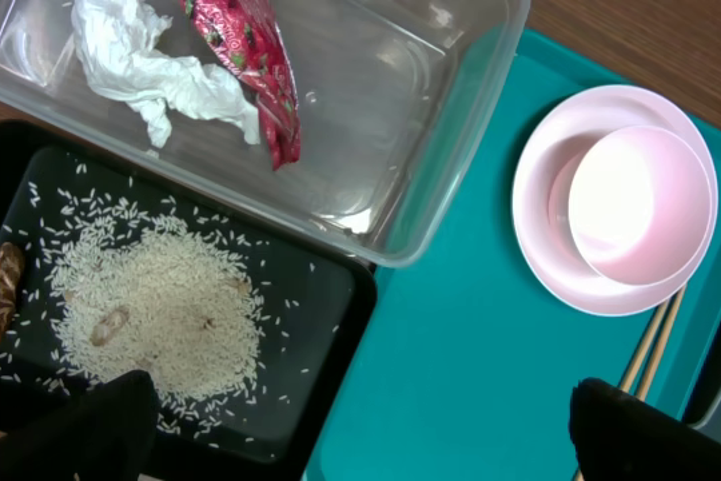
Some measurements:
fingertip aim correction toward the plate seen at (612, 107): right: 7.9 in / up: 0.6 in
the pink bowl seen at (638, 191) left/right of gripper: right
jaw tips to the pink bowl seen at (638, 191) forward along the approach axis: 10.8 in
